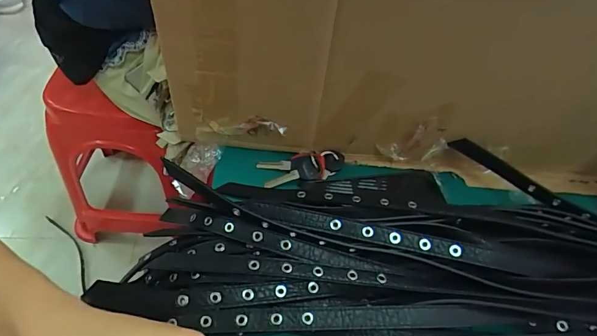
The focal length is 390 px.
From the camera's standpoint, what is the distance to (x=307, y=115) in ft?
1.662

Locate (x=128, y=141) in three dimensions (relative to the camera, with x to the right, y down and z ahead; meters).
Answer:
(-0.376, -0.058, 0.858)

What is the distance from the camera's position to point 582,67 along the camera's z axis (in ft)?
1.213

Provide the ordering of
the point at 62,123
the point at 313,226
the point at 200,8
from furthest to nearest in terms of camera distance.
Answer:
the point at 62,123, the point at 313,226, the point at 200,8

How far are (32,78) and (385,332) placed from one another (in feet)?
5.478

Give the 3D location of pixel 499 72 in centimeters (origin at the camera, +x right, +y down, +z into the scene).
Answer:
(19.7, -9.3, 38.1)

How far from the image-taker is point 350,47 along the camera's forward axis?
36.2 cm

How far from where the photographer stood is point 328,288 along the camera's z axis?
37.2cm

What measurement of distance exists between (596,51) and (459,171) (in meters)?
0.189

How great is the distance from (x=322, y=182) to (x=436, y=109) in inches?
5.86

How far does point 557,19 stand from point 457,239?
213 mm

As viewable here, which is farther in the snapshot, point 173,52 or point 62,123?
point 62,123

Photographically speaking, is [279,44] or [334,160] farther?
[334,160]

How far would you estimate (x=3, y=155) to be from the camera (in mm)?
1257

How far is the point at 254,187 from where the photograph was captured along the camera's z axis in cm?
45.2

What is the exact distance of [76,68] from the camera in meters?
0.729

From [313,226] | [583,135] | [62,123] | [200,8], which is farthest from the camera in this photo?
[62,123]

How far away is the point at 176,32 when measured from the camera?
0.373 m

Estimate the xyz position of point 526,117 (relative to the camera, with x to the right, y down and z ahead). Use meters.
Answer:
(0.250, -0.055, 0.427)

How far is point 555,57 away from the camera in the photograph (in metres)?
0.363

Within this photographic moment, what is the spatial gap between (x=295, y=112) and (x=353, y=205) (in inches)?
6.17

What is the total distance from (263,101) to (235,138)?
2.44 inches

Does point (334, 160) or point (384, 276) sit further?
point (334, 160)
